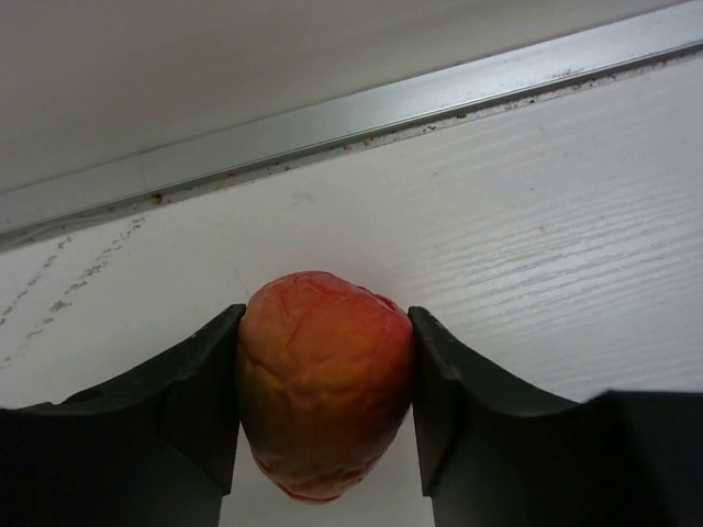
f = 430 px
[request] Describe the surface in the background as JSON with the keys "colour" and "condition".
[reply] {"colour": "white", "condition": "marked"}
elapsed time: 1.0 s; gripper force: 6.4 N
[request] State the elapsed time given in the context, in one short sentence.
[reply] The elapsed time is 1.0 s.
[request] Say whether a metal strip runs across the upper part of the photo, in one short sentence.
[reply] Yes, a metal strip runs across the upper part of the photo.
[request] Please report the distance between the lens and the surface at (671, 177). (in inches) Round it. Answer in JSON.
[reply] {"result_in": 7}
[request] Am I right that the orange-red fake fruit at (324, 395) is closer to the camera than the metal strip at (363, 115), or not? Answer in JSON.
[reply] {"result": true}
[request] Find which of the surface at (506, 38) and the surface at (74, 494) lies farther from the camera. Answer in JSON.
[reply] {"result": "surface at (506, 38)"}
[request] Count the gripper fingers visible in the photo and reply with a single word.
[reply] Two
